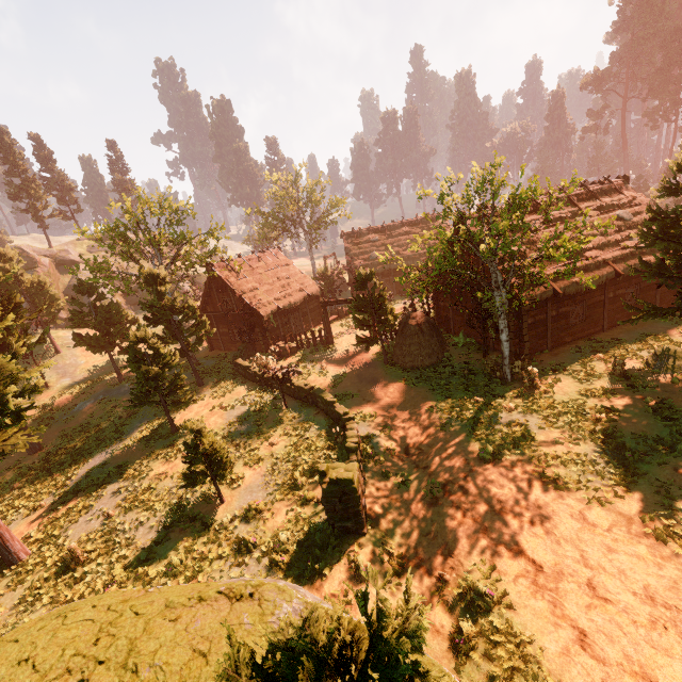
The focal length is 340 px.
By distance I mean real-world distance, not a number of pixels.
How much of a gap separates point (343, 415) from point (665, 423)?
11.7m

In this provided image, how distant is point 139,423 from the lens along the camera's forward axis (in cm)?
2144

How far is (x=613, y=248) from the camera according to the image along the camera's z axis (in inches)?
755

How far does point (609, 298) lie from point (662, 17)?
66.6m

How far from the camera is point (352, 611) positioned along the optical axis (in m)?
8.33

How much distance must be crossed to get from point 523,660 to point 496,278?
42.7 feet

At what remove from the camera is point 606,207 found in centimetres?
2086

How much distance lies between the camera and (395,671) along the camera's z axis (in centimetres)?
180

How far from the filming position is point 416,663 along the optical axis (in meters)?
1.92

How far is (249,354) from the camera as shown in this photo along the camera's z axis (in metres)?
28.4

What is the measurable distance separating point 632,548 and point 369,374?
46.8ft

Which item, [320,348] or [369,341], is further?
[320,348]

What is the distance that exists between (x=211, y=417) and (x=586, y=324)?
22.1m

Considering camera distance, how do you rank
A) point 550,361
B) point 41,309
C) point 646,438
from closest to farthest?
1. point 646,438
2. point 550,361
3. point 41,309

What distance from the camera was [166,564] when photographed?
433 inches

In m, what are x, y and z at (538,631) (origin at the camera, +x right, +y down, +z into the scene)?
(4.25, 6.24, 7.33)

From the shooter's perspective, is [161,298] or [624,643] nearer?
[624,643]

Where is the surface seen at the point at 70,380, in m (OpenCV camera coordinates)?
(-26.07, 3.86, 32.91)

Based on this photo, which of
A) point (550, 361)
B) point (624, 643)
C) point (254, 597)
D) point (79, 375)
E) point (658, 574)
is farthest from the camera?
point (79, 375)

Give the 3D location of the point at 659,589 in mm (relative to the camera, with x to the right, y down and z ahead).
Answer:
(7003, 5478, 7508)

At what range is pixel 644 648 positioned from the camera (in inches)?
261

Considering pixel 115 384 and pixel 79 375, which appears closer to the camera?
pixel 115 384

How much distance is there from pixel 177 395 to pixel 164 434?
5364mm
